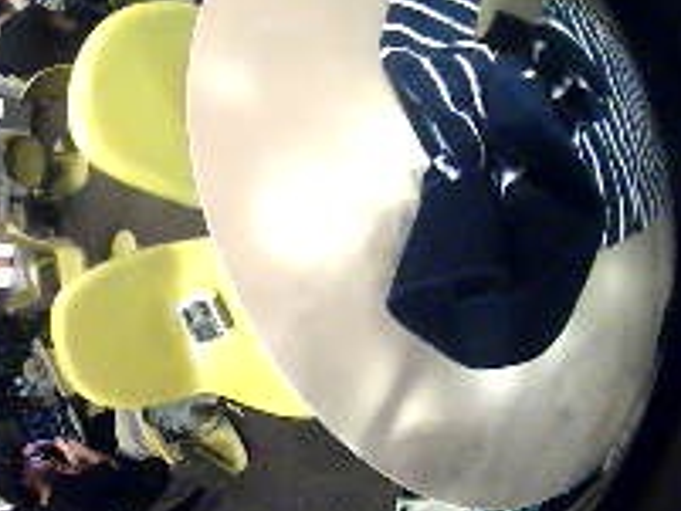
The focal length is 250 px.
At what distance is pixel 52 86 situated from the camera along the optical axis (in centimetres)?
57.4

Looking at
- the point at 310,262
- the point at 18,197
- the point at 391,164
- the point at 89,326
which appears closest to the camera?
the point at 391,164

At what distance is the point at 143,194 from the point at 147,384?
1302 mm

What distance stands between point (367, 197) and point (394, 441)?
22.0 cm

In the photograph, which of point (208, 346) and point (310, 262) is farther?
point (208, 346)

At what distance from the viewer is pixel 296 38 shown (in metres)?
0.201

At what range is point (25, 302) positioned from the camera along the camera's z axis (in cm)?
112.3

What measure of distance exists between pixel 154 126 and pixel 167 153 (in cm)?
5.6

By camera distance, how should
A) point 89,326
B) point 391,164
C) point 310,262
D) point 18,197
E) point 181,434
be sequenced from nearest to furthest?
1. point 391,164
2. point 310,262
3. point 89,326
4. point 181,434
5. point 18,197

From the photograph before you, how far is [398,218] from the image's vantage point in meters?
0.205

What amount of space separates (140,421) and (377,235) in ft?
4.577

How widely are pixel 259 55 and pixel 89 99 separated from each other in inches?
12.01

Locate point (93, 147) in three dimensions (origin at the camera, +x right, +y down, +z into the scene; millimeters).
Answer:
(-360, -176, 239)

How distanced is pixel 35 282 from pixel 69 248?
1.604m

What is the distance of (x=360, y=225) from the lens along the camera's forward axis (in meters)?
0.212

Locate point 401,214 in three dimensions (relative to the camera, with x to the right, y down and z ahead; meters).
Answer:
(0.048, -0.030, 0.205)

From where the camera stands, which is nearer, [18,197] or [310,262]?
[310,262]

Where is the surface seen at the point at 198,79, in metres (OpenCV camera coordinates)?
(-0.149, -0.217, 0.229)

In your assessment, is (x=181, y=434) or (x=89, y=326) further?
(x=181, y=434)

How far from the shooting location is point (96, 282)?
0.411 m

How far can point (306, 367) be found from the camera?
9.27 inches

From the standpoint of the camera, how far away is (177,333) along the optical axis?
2.167ft

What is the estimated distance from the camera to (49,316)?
161.8 cm
